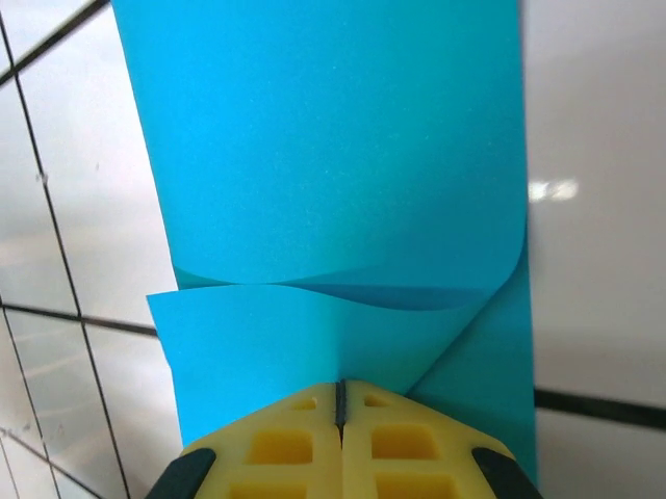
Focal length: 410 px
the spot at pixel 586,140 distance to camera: 6 centimetres
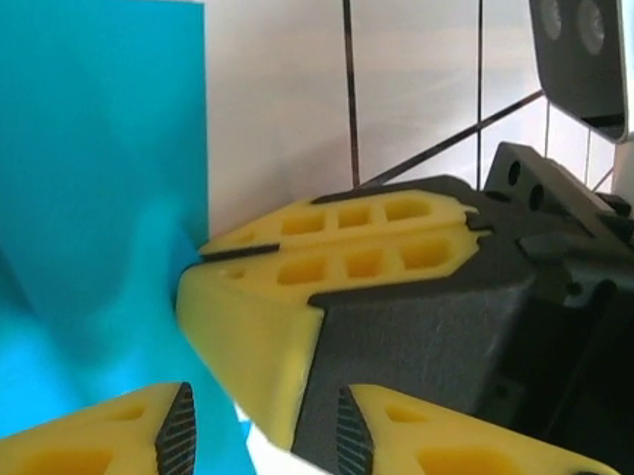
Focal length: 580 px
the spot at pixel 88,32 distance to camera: 10 centimetres
